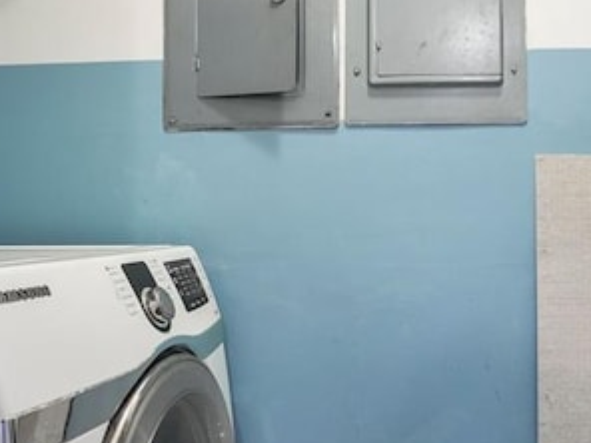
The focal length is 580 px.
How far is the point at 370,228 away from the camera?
1.35 meters

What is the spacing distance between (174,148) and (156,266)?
41 centimetres

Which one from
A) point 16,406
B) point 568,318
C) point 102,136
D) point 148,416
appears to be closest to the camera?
point 16,406

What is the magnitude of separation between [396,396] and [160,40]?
3.33 ft

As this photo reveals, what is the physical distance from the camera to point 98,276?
96 centimetres

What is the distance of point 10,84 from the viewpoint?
160 cm

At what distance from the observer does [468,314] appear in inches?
51.0

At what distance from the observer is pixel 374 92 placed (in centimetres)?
135

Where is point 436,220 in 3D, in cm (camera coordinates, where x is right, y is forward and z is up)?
(33, 132, 0)

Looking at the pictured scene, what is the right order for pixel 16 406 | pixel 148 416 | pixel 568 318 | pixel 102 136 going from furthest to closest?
pixel 102 136, pixel 568 318, pixel 148 416, pixel 16 406

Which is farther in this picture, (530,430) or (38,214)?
(38,214)

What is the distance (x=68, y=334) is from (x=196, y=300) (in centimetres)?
41

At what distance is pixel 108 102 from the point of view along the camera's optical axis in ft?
5.01

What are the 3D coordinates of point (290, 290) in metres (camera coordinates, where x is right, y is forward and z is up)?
(0.00, 1.40, -0.16)

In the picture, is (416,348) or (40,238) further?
(40,238)

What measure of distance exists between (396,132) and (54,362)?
845 mm

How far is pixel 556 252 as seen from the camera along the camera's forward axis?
1.24 metres

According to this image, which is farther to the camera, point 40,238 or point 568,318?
point 40,238

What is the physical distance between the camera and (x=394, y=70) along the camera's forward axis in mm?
1319

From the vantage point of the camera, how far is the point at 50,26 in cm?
157

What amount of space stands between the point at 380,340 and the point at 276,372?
257 mm

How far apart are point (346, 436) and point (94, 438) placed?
2.21 feet

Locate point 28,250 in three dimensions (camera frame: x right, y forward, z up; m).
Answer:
(-0.51, 1.28, -0.06)
